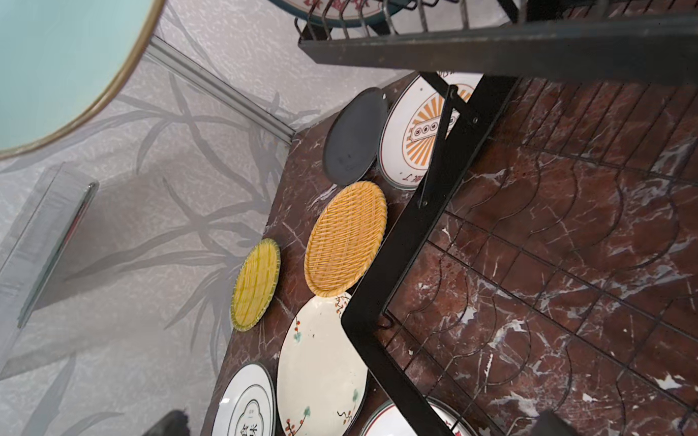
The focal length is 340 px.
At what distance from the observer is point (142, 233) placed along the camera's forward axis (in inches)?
28.51

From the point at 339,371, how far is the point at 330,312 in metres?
0.080

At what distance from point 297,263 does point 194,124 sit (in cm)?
41.6

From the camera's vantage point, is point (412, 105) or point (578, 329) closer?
point (578, 329)

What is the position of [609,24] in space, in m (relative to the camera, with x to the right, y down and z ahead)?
(0.060, -0.042, 0.080)

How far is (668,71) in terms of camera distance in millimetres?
78

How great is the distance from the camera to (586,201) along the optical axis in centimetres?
30.5

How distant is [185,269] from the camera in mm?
771

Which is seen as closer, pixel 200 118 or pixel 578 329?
pixel 578 329

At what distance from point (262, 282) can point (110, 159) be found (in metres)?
0.380

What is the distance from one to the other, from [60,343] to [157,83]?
517mm

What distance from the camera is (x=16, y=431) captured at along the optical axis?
0.584m

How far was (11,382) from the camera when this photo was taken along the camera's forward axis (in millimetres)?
586

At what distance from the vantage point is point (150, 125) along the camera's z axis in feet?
2.461

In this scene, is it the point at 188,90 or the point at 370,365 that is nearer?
the point at 370,365

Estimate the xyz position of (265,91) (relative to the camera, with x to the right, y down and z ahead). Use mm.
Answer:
(-196, -274, 815)

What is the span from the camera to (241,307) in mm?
712
